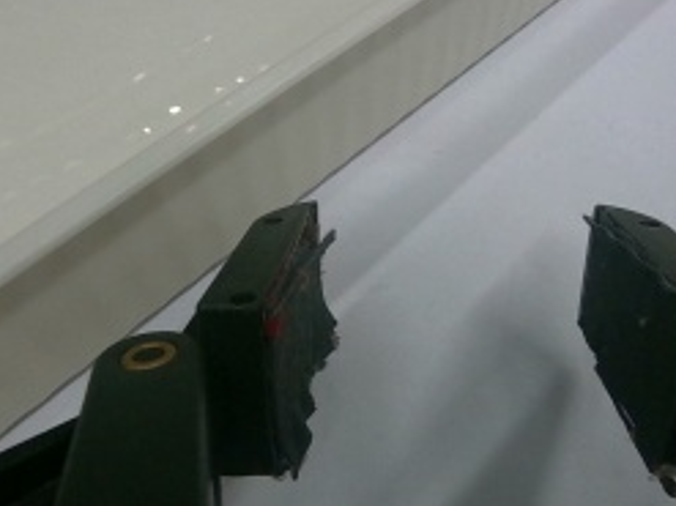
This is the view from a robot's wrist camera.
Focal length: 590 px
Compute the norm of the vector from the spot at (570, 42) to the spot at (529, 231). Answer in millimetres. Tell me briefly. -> About 66 mm, straight-line.
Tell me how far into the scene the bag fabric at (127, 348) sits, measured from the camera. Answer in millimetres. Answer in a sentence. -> No bag fabric in view, so I can't say.
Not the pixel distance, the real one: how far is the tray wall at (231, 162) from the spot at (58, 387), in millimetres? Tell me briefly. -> 49 mm or so.
